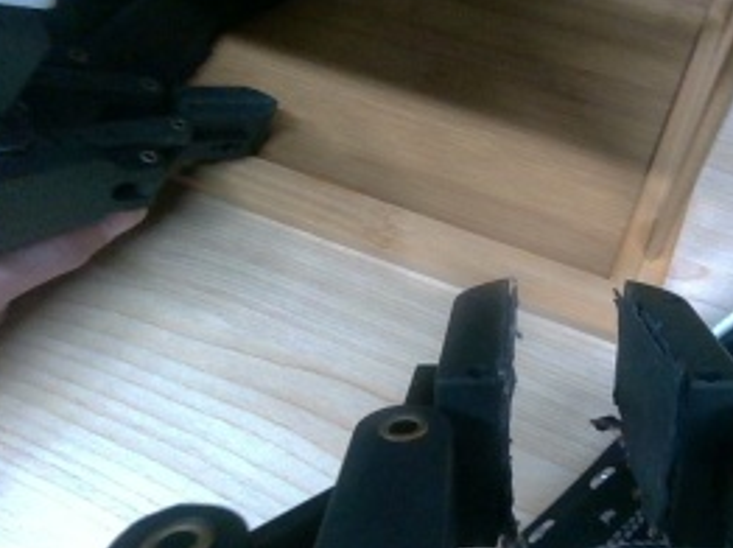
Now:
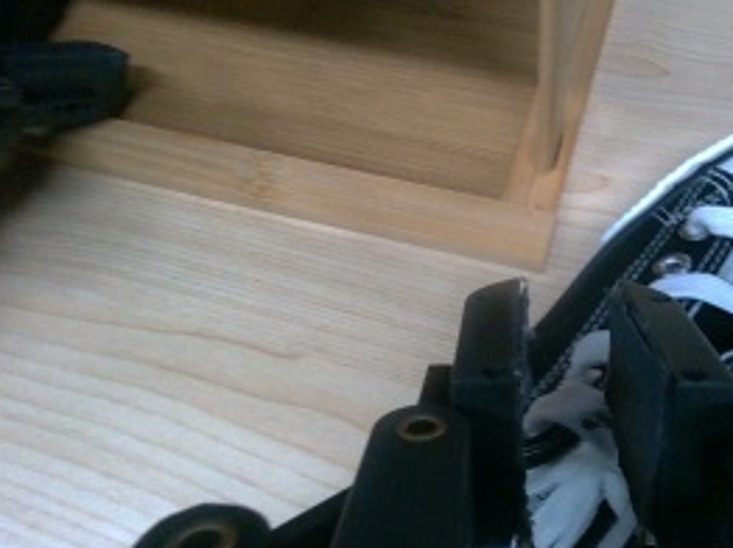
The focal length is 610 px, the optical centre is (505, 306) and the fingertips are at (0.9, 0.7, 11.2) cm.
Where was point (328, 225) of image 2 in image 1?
[444, 281]
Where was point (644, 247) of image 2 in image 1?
out of view
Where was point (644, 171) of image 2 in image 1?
out of view
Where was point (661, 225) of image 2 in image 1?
out of view
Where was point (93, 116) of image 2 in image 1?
[238, 154]
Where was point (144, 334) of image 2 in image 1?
[263, 363]
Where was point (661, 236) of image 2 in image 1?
out of view
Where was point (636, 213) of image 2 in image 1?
out of view
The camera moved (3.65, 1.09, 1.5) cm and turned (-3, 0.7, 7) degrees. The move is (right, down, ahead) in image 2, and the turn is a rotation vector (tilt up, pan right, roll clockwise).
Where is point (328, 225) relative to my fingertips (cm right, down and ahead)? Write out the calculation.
Same point in image 1: (444, 281)
Lens distortion: small
With the camera's turn undone = (444, 281) rotated by (3, -0.7, -7) degrees = (432, 257)
Parallax in x = 432 − 328 = 104 px
Pixels from centre = 432 − 505 = -73 px
Depth = (focal length × move right − pixels from centre × move ahead) / parallax = (610 × 3.65 − (-73) × 1.5) / 104 = (2226.5 − (-109.5)) / 104 = 2336 / 104 = 22.5 cm
Right of the camera = (x − centre x) × depth / focal length = (328 − 505) × 22.5 / 610 = -6.5 cm
Down from the camera = (y − centre y) × depth / focal length = (225 − 306) × 22.5 / 610 = -3.0 cm
From the fingertips = (right, down, depth) − fingertips = (-6.5, -3.0, 22.5) − (0.9, 0.7, 11.2) = (-7.4, -3.7, 11.3) cm
Between the fingers? no
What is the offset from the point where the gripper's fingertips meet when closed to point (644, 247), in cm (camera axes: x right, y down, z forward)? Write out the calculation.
Same point in image 1: out of view, so can't triangulate
Estimated depth ≈ 17.2 cm
Right of the camera = (x − centre x) × depth / focal length = (644 − 505) × 17.2 / 610 = 3.9 cm
Down from the camera = (y − centre y) × depth / focal length = (247 − 306) × 17.2 / 610 = -1.7 cm
From the fingertips = (right, down, depth) − fingertips = (3.9, -1.7, 17.2) − (0.9, 0.7, 11.2) = (3.0, -2.4, 6.0) cm
Between the fingers? no
